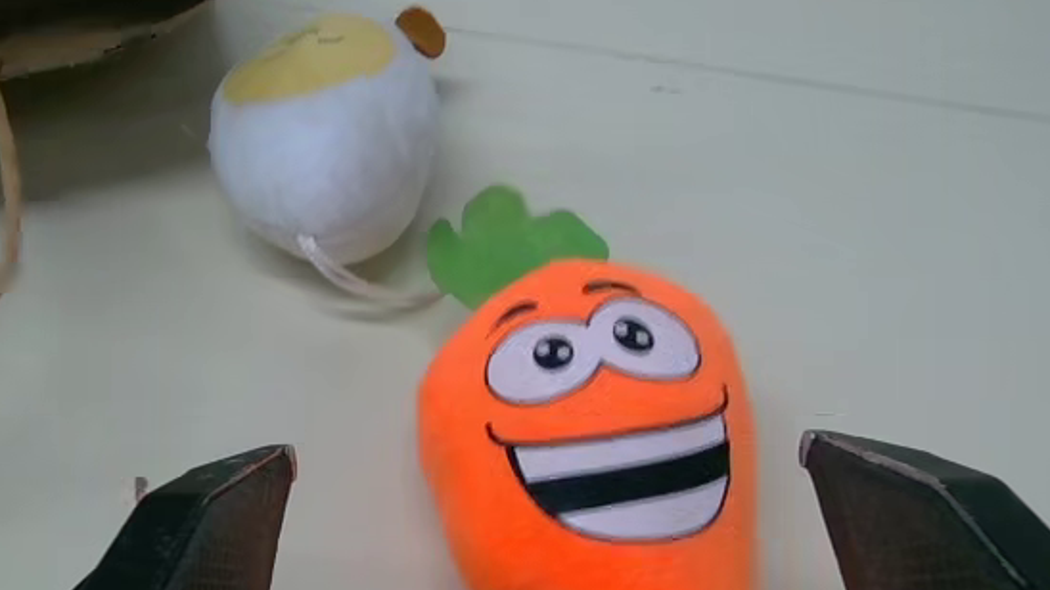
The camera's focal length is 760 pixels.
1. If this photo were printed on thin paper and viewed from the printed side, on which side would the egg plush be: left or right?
Left.
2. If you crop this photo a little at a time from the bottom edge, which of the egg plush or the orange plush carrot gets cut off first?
The orange plush carrot.
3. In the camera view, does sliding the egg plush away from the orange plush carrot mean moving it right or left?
Left.
